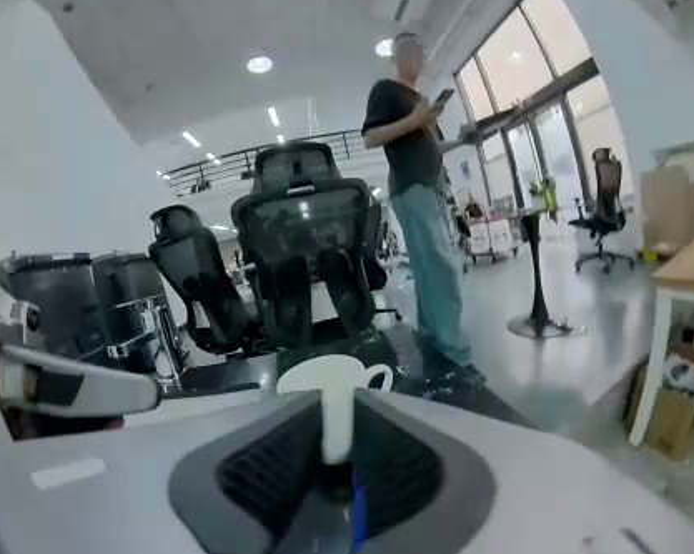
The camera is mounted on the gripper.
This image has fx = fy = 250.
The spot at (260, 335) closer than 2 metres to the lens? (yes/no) Yes
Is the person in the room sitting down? No, the person is standing.
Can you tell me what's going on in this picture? A gripper's dark jaws are at a white mug in a bright, open indoor space, with black mesh office chairs and a person standing and holding a phone behind it.
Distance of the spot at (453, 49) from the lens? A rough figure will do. 3.7 metres
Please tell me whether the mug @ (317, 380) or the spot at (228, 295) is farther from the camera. The spot at (228, 295)
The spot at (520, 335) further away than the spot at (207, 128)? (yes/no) No
